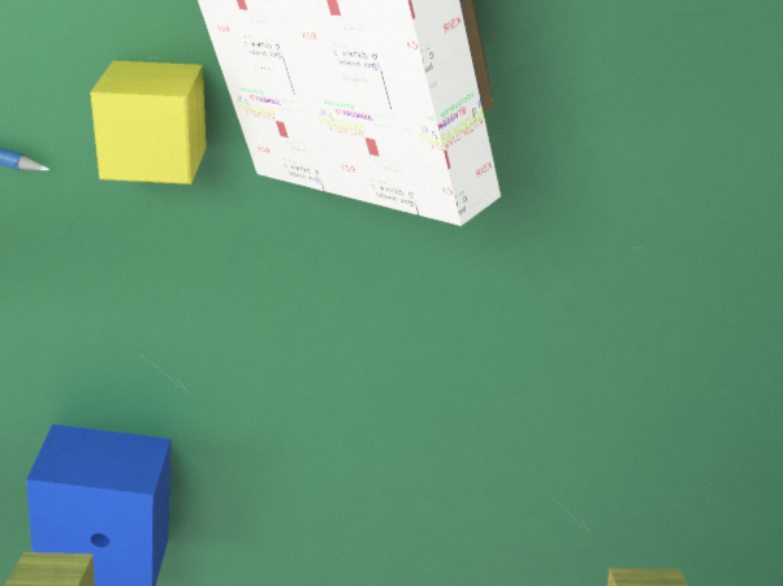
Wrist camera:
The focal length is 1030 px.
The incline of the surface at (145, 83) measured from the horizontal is 90 deg.
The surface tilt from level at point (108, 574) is 0 deg.
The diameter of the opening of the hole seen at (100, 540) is 1.3 centimetres.
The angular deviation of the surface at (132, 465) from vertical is 0 deg.
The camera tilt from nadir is 32 deg.
